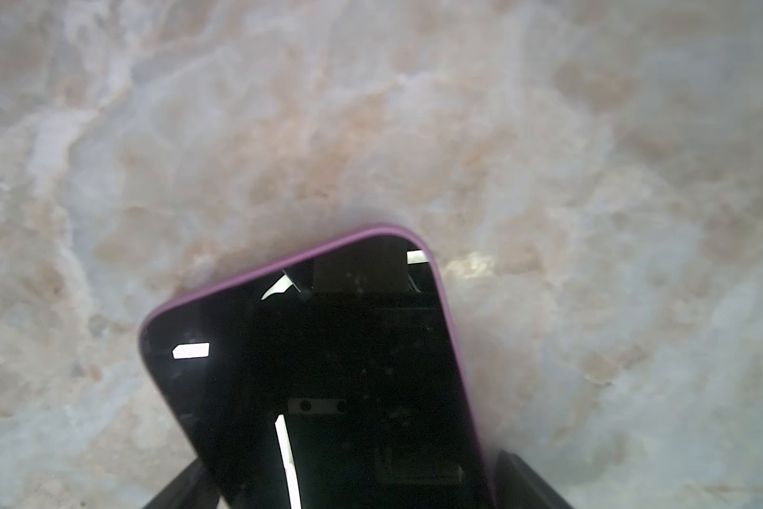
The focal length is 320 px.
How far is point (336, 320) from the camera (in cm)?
7.8
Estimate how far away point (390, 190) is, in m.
0.073
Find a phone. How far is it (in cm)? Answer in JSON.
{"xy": [303, 364], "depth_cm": 8.0}
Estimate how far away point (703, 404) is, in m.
0.089
